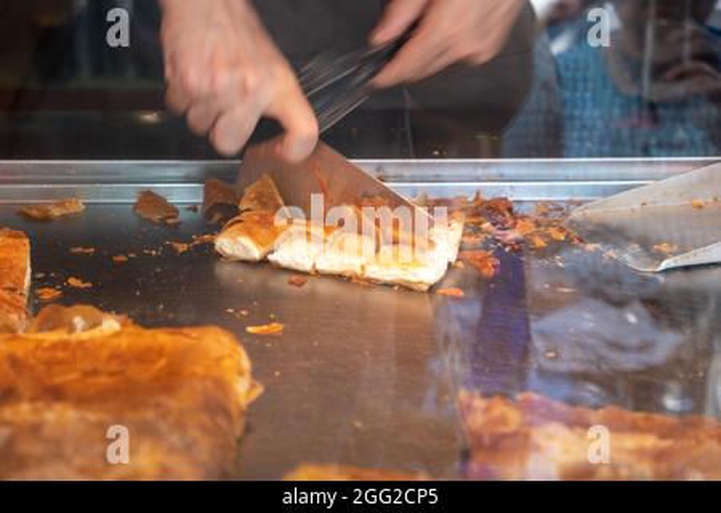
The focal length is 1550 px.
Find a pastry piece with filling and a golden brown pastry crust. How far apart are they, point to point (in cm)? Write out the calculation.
Pastry piece with filling: pixel (418, 258), depth ~ 124.2 cm
Golden brown pastry crust: pixel (53, 210), depth ~ 136.2 cm
Offset in the image plane ~ 31.9 cm
Depth offset = 136.2 - 124.2 = 12.0 cm
Total distance = sqrt(offset in the image plane**2 + depth offset**2) = sqrt(31.9**2 + 12.0**2) = 34.1 cm
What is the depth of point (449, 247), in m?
1.275
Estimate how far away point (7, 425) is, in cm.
96.8
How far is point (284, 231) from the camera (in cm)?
128.7
